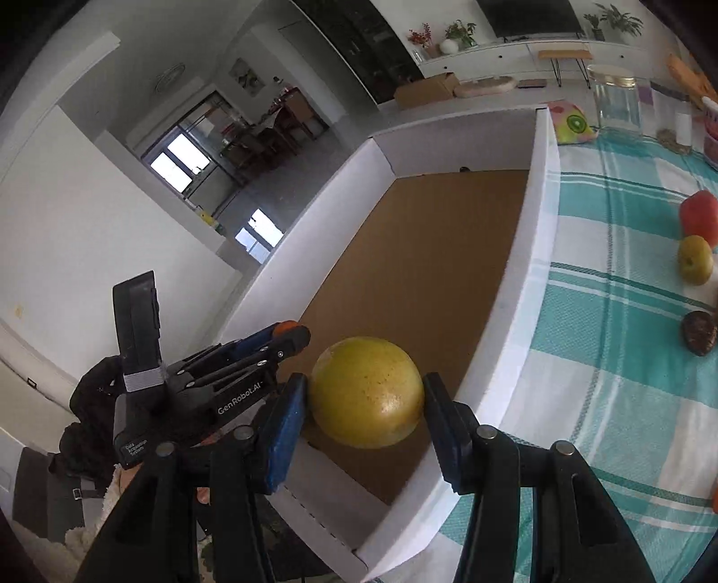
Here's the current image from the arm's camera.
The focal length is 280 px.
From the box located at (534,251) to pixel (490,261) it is 12.5 centimetres.
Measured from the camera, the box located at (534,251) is 14.4 centimetres away.
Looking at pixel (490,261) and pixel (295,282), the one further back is pixel (295,282).
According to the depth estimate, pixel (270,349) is 19.2 centimetres from the camera.
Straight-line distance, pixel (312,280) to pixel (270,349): 19.2 centimetres.
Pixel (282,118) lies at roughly 318.1 centimetres from the camera.
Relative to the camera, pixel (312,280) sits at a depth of 37.1 centimetres.
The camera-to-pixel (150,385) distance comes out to 11.6 centimetres.
